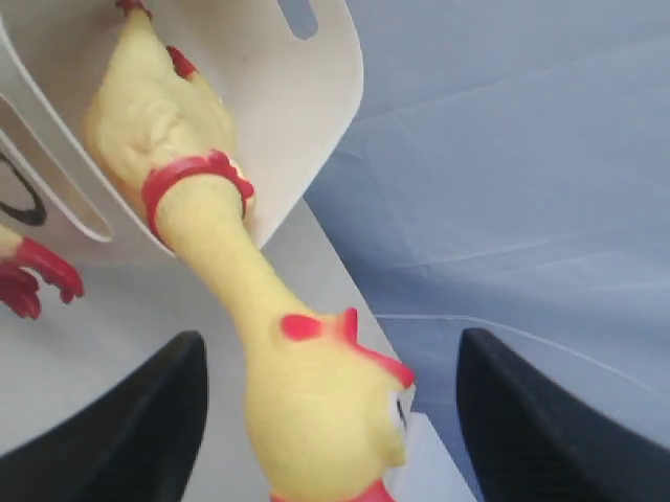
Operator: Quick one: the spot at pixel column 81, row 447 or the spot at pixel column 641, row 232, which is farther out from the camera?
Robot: The spot at pixel column 641, row 232
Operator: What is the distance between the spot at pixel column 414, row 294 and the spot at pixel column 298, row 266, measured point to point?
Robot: 28.6 cm
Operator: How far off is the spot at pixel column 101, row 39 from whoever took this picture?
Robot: 36.9 cm
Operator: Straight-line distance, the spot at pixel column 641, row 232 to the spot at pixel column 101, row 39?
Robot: 55.4 cm
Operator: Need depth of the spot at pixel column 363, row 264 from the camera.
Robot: 78.4 cm
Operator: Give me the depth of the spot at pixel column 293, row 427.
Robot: 16.0 cm
